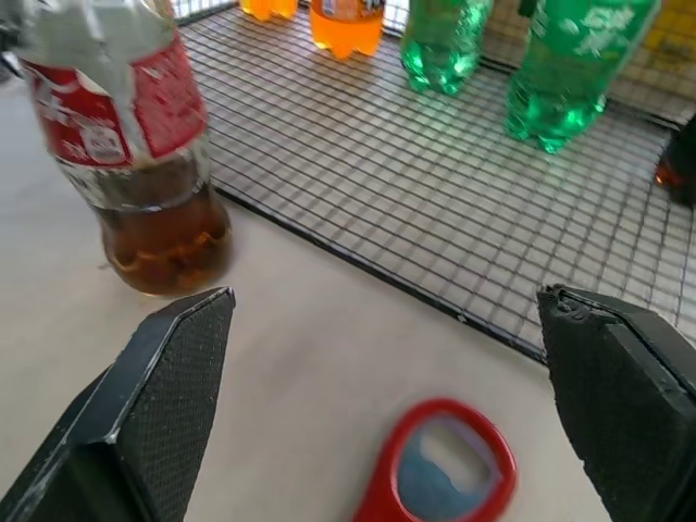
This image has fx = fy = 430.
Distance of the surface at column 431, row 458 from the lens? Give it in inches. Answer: 6.3 in.
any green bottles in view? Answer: Yes, there are two green bottles at the back.
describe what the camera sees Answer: Two black gripper fingers over a light tabletop with a red-rimmed looped object between them, a partly filled cola bottle on the left, and orange and green soda bottles on a black wire rack behind.
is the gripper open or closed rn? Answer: It's open, with a wide gap between the fingers.
